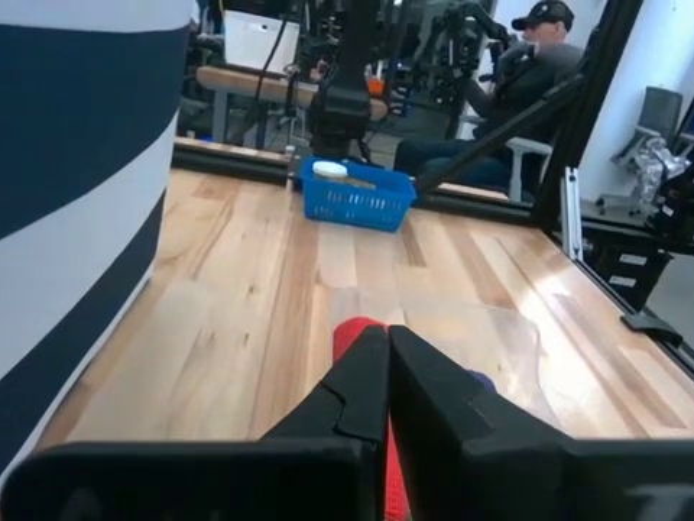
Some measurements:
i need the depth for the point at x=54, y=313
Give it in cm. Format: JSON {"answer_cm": 20.9}
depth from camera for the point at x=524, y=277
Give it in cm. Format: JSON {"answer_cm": 58.6}
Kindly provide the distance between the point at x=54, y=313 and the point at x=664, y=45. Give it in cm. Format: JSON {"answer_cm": 569.3}
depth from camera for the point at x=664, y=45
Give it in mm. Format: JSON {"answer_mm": 4451}
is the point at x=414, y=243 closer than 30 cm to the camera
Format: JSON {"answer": false}
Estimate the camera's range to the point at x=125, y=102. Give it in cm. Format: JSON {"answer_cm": 20.7}
